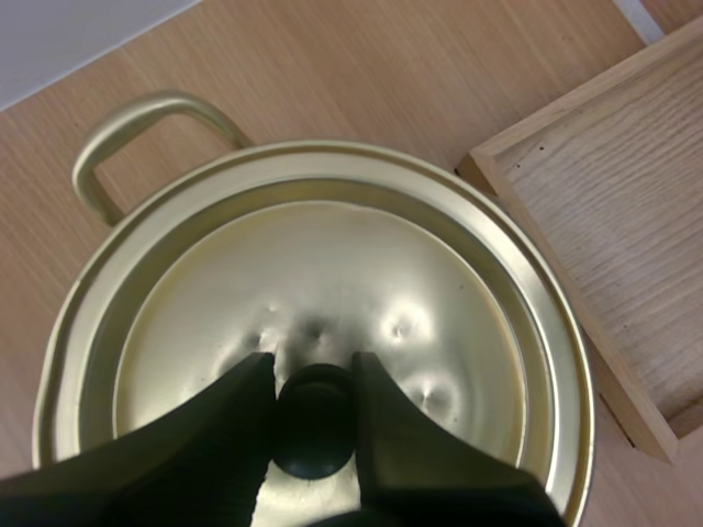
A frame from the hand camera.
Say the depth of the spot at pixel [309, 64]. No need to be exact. roughly 0.22 m
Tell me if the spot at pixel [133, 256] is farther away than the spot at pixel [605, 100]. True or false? false
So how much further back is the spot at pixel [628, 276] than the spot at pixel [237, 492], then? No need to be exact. roughly 0.11 m
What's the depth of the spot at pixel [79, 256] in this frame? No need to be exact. roughly 0.21 m
